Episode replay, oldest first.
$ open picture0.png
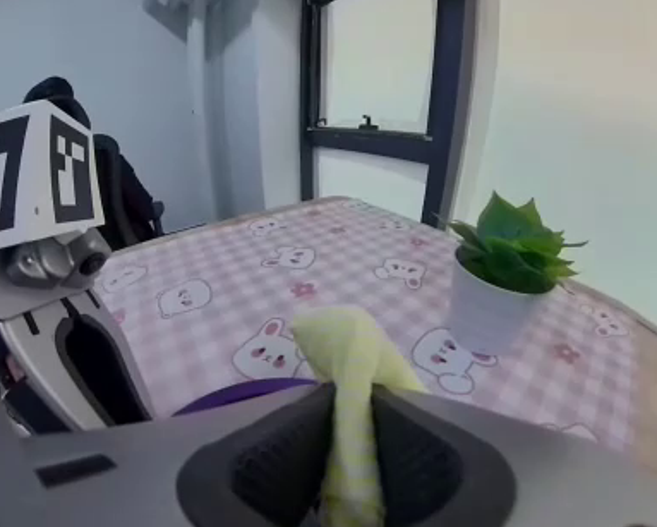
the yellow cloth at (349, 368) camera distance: 10.5 centimeters.
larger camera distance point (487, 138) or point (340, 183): Point (340, 183).
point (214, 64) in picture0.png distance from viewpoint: 155.3 centimeters.
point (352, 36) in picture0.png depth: 102.1 centimeters.
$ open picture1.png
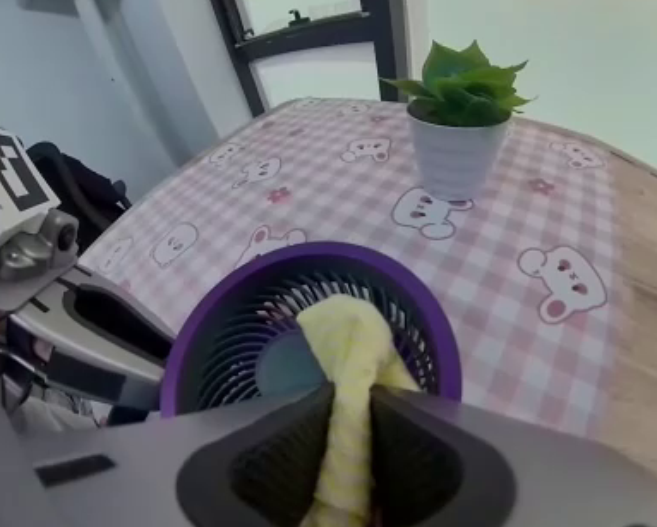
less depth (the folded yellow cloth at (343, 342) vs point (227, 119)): The folded yellow cloth at (343, 342).
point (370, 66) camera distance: 81.2 centimeters.
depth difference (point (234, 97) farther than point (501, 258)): 104.8 centimeters.
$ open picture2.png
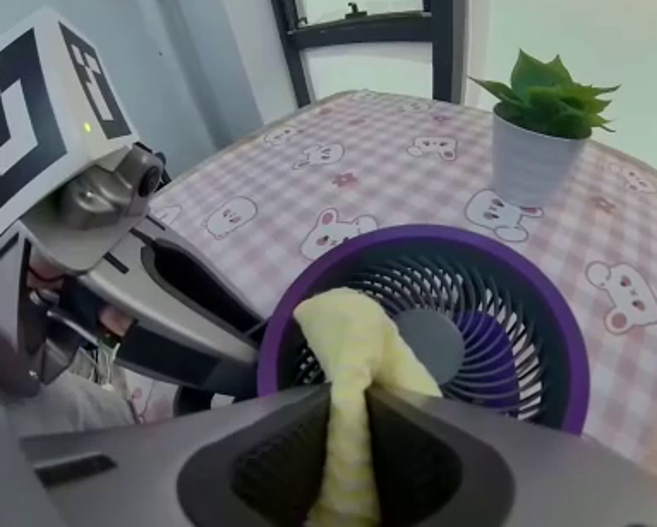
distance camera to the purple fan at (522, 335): 11.8 centimeters.
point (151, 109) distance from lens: 146.5 centimeters.
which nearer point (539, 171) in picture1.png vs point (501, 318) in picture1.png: Point (501, 318) in picture1.png.
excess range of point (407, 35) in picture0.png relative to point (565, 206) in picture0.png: 21.1 centimeters.
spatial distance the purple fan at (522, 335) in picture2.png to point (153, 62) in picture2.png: 220.8 centimeters.
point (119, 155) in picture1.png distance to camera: 149.8 centimeters.
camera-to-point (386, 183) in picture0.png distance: 111.1 centimeters.
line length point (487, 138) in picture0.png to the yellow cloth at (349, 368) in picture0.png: 95.4 centimeters.
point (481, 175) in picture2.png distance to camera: 30.1 centimeters.
